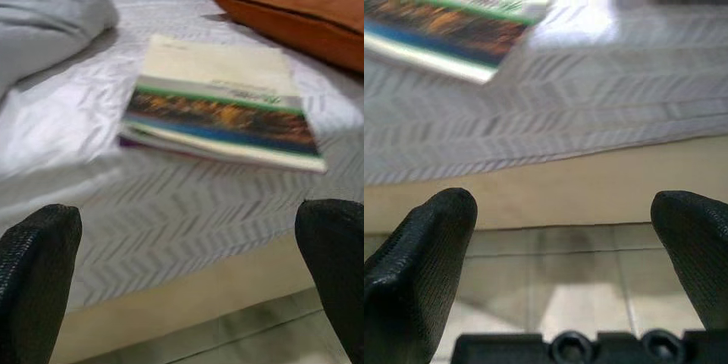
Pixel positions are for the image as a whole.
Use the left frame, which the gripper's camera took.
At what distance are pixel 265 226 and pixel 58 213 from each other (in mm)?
401

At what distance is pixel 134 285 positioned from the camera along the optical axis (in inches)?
16.43

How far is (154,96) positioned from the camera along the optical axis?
1.280ft

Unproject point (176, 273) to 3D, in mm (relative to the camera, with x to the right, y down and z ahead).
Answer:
(-7, 119, 438)

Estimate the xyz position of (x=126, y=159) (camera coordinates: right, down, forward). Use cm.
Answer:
(-5.5, -2.2, 33.3)

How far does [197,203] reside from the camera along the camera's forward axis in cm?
39.1

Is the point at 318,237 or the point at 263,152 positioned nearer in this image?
the point at 318,237

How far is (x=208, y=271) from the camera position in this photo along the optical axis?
0.464 m

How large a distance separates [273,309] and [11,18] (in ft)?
2.268

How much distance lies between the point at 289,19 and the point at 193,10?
349 millimetres

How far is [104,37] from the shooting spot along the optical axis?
57.4 centimetres

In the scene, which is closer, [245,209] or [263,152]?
[263,152]

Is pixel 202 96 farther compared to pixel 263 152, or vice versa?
pixel 202 96

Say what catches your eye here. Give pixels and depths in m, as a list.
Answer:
- book (220,104): 0.395 m

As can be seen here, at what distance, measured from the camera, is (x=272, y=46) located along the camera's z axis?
594 millimetres

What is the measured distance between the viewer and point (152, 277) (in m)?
0.423

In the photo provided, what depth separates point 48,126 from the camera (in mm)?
327

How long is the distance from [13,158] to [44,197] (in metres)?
0.045
